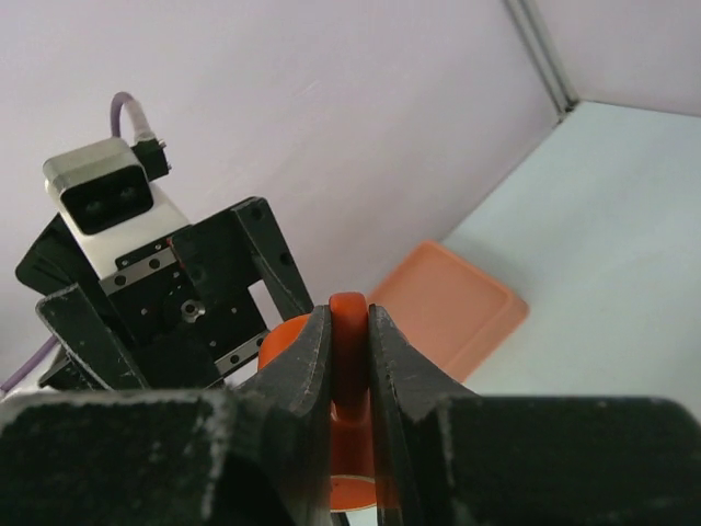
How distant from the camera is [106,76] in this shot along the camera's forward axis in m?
0.548

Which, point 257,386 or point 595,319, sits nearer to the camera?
point 257,386

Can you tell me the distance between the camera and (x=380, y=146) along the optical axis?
2.333ft

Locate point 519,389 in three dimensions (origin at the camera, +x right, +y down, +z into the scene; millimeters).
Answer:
(195, 147, 507)

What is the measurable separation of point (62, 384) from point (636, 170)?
690 mm

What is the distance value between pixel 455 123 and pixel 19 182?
2.159 ft

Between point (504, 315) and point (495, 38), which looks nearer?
point (504, 315)

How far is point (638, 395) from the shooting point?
34 mm

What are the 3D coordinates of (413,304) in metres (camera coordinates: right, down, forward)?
(0.093, 0.061, 0.687)

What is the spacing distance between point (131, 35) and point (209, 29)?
3.81 inches

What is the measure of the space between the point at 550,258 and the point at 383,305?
0.275m

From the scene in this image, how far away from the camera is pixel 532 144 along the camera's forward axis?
0.803 meters

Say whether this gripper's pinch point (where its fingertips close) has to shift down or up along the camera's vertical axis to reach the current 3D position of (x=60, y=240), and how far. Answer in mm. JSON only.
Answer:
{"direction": "up", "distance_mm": 33}

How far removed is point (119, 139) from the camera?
232 millimetres

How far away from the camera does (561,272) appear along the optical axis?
1.844 ft

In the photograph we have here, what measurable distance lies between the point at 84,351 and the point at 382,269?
63.7 centimetres

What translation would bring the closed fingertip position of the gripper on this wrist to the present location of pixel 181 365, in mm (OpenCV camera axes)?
(-104, 43, 107)

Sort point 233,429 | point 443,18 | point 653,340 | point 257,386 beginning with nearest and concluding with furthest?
1. point 233,429
2. point 257,386
3. point 653,340
4. point 443,18

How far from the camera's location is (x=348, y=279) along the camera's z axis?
80.4cm

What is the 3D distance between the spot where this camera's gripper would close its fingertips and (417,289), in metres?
0.561

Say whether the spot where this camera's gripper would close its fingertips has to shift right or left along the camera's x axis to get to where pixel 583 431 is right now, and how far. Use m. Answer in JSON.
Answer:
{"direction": "right", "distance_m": 0.018}

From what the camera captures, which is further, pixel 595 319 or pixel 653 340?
pixel 595 319

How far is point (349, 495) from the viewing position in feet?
0.424

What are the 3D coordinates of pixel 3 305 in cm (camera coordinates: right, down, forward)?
(-51.3, 5.7, 61.8)

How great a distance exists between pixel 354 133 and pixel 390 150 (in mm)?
71

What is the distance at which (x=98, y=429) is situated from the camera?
0.107ft

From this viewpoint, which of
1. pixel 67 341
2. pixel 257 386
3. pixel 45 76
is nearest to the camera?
pixel 257 386
